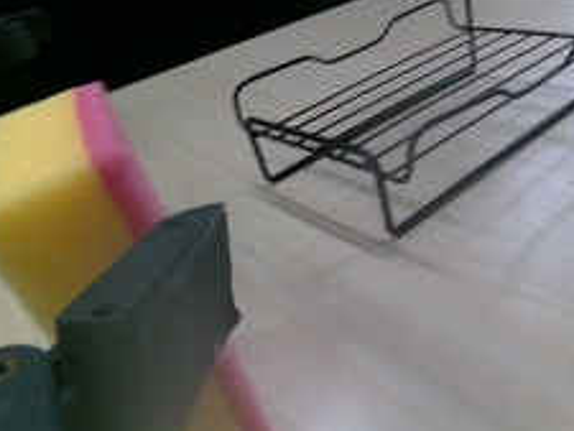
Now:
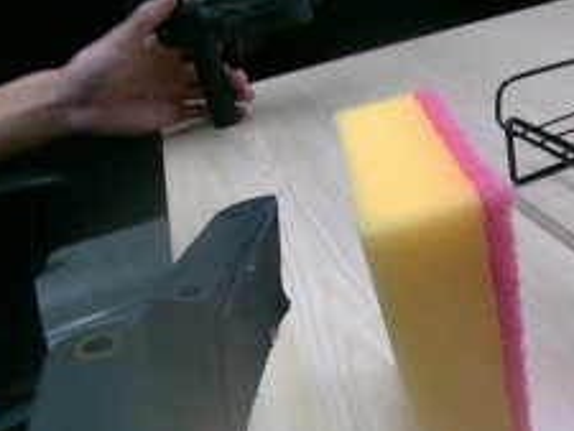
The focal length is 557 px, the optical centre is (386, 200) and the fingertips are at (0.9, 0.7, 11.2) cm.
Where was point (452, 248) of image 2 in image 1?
[74, 218]
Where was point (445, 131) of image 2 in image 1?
[86, 114]
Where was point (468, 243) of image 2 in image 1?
[91, 210]
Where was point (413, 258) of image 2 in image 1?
[33, 236]
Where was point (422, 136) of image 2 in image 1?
[61, 124]
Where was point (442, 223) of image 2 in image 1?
[51, 195]
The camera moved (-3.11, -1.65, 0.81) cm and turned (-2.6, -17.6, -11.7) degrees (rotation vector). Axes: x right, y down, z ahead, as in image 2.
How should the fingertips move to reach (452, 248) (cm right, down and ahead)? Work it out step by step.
Match in image 1: (74, 218)
Lens distortion: small
With the camera's turn undone = (74, 218) rotated by (2.6, 17.6, 11.7) degrees = (275, 152)
Shift in x = 275 − 452 = -177 px
Pixels from centre = 275 − 386 = -111 px
Depth = (focal length × move right − pixels from centre × move ahead) / shift = (557 × (-3.11) − (-111) × 0.81) / (-177) = (-1732.27 − (-89.91)) / (-177) = -1642.36 / (-177) = 9.3 cm
Right of the camera = (x − centre x) × depth / focal length = (452 − 386) × 9.3 / 557 = 1.1 cm
Down from the camera = (y − centre y) × depth / focal length = (248 − 200) × 9.3 / 557 = 0.8 cm
From the fingertips = (right, down, depth) − fingertips = (1.1, 0.8, 9.3) − (0.9, 0.7, 11.2) = (0.2, 0.1, -1.9) cm
Between the fingers? yes
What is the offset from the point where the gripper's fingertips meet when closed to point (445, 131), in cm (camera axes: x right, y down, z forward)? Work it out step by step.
Match in image 1: (86, 114)
Lens distortion: small
With the camera's turn undone = (86, 114) rotated by (2.6, 17.6, 11.7) degrees = (301, 60)
Shift in x = 301 − 445 = -144 px
Pixels from centre = 301 − 386 = -85 px
Depth = (focal length × move right − pixels from centre × move ahead) / shift = (557 × (-3.11) − (-85) × 0.81) / (-144) = (-1732.27 − (-68.85)) / (-144) = -1663.42 / (-144) = 11.6 cm
Right of the camera = (x − centre x) × depth / focal length = (445 − 386) × 11.6 / 557 = 1.2 cm
Down from the camera = (y − centre y) × depth / focal length = (131 − 200) × 11.6 / 557 = -1.4 cm
From the fingertips = (right, down, depth) − fingertips = (1.2, -1.4, 11.6) − (0.9, 0.7, 11.2) = (0.3, -2.1, 0.4) cm
Between the fingers? no
